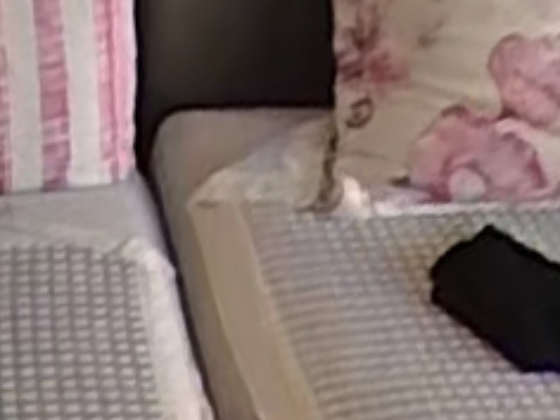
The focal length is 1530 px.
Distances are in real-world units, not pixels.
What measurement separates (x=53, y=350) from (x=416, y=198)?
0.43m

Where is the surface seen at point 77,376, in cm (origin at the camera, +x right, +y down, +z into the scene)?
(-20.2, 16.6, 152.5)

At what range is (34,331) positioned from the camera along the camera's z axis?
5.236 ft

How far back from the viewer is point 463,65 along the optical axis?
167.5cm

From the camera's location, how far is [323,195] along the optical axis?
1709 mm

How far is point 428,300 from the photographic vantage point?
5.358 ft

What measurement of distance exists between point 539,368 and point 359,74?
0.37m

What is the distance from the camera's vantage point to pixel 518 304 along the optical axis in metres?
1.66

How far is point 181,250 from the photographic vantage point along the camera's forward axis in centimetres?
172.2

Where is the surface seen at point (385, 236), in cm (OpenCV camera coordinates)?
(11.5, 2.8, 168.4)

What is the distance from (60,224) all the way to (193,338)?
265 millimetres

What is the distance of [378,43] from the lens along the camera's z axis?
5.526 feet

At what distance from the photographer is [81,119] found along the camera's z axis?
168.3 centimetres

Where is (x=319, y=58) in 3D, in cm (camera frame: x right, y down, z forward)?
(5.4, -21.1, 212.7)

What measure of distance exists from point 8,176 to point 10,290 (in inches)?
11.17

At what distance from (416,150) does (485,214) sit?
10.4 centimetres

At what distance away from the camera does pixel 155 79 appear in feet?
5.84

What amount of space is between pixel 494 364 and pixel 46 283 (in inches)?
19.03
